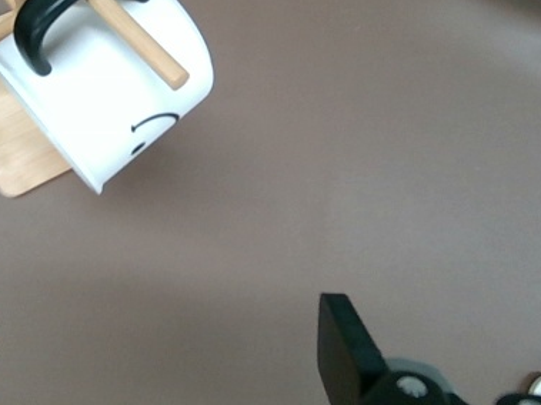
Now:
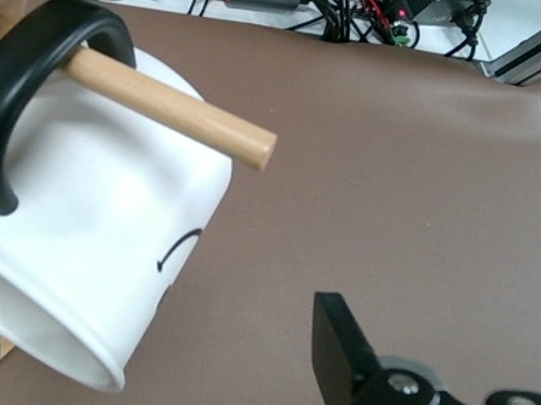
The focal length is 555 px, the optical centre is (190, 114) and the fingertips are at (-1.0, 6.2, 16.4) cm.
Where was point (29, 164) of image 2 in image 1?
[64, 48]
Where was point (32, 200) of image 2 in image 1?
[59, 70]
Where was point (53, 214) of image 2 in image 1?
[70, 82]
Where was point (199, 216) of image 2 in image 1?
[179, 105]
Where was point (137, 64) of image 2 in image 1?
out of view
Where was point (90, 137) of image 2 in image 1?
[106, 40]
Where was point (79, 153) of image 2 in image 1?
[96, 48]
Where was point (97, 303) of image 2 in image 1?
[85, 139]
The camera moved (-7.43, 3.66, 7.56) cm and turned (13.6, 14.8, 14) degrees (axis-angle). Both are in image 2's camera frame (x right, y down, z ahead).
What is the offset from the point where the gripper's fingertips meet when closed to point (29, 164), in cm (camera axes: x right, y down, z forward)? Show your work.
In image 1: (64, 48)
Lens distortion: small
With the camera's turn undone = (64, 48) rotated by (-13.6, -14.8, -14) degrees = (-98, 235)
Shift in x = -98 - 29 = -127 px
Pixels from centre = -98 - 190 = -288 px
Depth = (focal length * move right - pixels from centre * move ahead) / shift = (555 * (-7.43) - (-288) * 7.56) / (-127) = (-4123.65 - (-2177.28)) / (-127) = -1946.37 / (-127) = 15.3 cm
Right of the camera = (x - centre x) * depth / focal length = (29 - 190) * 15.3 / 555 = -4.4 cm
Down from the camera = (y - centre y) * depth / focal length = (164 - 114) * 15.3 / 555 = 1.4 cm
From the fingertips = (right, down, depth) - fingertips = (-4.4, 1.4, 15.3) - (-1.0, 6.2, 16.4) = (-3.4, -4.8, -1.1) cm
Between the fingers? no
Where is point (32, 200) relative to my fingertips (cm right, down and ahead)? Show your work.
In image 1: (59, 70)
Lens distortion: small
With the camera's turn undone = (59, 70) rotated by (-13.6, -14.8, -14) degrees = (-100, 261)
Shift in x = -100 - 32 = -132 px
Pixels from centre = -100 - 190 = -290 px
Depth = (focal length * move right - pixels from centre * move ahead) / shift = (555 * (-7.43) - (-290) * 7.56) / (-132) = (-4123.65 - (-2192.4)) / (-132) = -1931.25 / (-132) = 14.6 cm
Right of the camera = (x - centre x) * depth / focal length = (32 - 190) * 14.6 / 555 = -4.2 cm
Down from the camera = (y - centre y) * depth / focal length = (200 - 114) * 14.6 / 555 = 2.3 cm
From the fingertips = (right, down, depth) - fingertips = (-4.2, 2.3, 14.6) - (-1.0, 6.2, 16.4) = (-3.2, -3.9, -1.8) cm
Between the fingers? no
